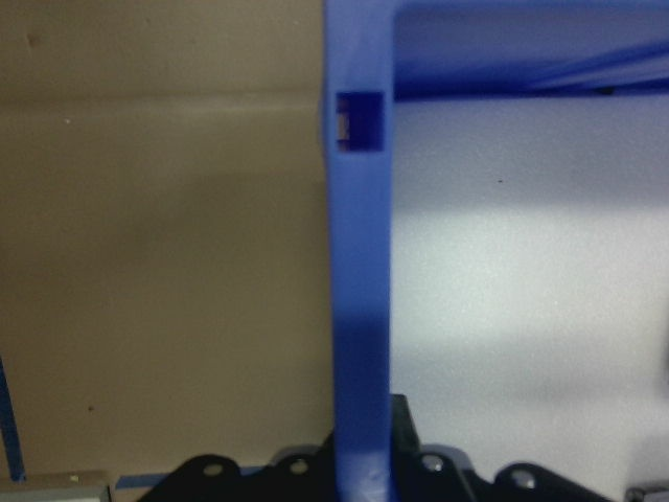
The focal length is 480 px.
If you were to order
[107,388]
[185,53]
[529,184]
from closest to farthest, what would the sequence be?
1. [529,184]
2. [185,53]
3. [107,388]

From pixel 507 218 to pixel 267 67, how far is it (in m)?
0.158

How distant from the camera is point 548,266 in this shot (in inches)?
8.85

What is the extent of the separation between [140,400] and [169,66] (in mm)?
205

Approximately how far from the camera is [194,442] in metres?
0.318

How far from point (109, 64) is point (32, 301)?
14.8cm

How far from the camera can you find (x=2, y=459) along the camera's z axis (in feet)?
1.021

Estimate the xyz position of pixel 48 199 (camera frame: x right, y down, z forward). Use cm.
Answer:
(-16.9, -3.0, 28.1)

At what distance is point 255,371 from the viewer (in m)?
0.311

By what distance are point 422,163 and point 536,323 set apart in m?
0.095

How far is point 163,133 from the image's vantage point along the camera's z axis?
0.278 m

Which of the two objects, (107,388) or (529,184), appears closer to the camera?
(529,184)

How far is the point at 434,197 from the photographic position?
0.717 ft

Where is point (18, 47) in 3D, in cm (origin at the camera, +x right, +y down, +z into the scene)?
(-17.7, -11.2, 26.5)

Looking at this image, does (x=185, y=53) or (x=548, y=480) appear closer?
(x=548, y=480)

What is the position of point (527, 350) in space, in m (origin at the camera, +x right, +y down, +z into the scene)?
(0.092, 0.049, 0.235)

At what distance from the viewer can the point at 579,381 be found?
237 mm

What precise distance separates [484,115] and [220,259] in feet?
0.565

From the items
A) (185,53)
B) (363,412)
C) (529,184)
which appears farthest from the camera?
(185,53)

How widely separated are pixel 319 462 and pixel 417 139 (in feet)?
0.476

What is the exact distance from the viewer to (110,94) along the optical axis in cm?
27.3

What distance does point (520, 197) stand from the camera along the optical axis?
0.217 metres

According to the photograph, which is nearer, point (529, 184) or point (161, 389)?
point (529, 184)
